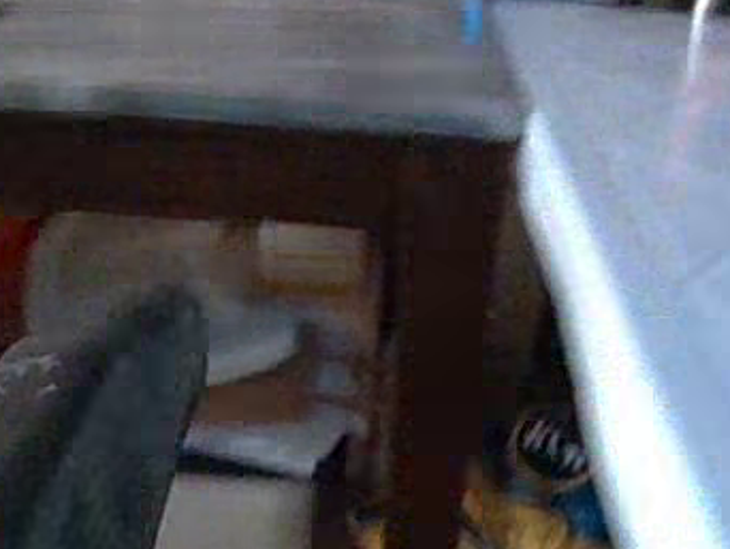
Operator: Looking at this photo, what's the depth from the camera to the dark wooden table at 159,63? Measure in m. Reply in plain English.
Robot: The camera is separated from the dark wooden table at 159,63 by 0.545 m.
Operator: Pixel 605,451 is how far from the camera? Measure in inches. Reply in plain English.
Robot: Pixel 605,451 appears at a camera distance of 10.8 in.
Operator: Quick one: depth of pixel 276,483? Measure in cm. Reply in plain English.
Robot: Pixel 276,483 lies at roughly 93.8 cm from the camera.
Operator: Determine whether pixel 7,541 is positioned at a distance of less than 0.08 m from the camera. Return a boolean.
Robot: true
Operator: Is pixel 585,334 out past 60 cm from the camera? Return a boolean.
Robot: false
